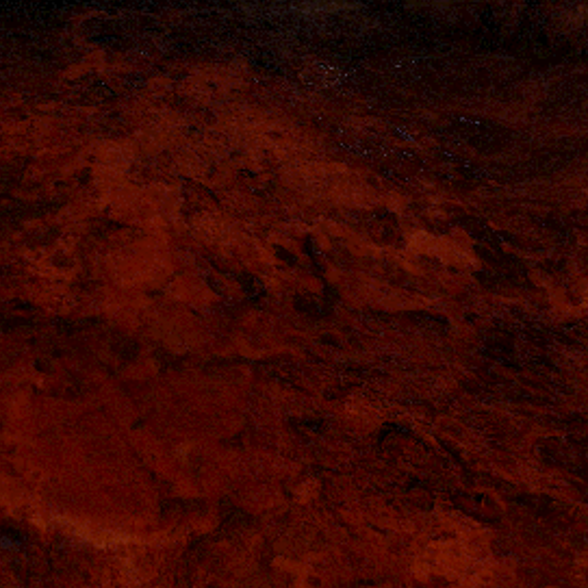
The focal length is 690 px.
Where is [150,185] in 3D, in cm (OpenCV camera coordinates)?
(-30, -23, 141)

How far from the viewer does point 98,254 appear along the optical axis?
1.27m

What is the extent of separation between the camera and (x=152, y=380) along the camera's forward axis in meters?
1.13

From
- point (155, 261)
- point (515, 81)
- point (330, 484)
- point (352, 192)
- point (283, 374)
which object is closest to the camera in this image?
point (330, 484)

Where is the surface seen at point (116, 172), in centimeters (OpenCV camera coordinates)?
(-37, -26, 139)

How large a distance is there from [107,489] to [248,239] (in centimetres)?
54

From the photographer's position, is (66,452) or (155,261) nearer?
(66,452)

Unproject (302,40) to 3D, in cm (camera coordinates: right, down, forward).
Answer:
(3, -79, 207)

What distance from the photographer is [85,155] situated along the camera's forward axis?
1.41 metres

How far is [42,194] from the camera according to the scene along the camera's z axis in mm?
1340

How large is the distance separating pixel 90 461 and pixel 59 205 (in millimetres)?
536

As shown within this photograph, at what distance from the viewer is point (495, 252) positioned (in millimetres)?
1485

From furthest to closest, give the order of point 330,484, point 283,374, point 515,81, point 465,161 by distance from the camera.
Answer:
1. point 515,81
2. point 465,161
3. point 283,374
4. point 330,484

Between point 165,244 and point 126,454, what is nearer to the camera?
point 126,454

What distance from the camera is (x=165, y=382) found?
1.12 metres

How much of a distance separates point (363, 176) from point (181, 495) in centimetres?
84

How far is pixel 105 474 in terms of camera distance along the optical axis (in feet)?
3.41

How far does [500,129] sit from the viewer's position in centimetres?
173

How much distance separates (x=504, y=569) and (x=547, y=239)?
29.7 inches

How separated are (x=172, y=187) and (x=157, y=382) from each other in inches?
18.0

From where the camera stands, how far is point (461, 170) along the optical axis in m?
1.64

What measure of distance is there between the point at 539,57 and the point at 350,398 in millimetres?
1226

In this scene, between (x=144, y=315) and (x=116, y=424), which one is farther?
(x=144, y=315)
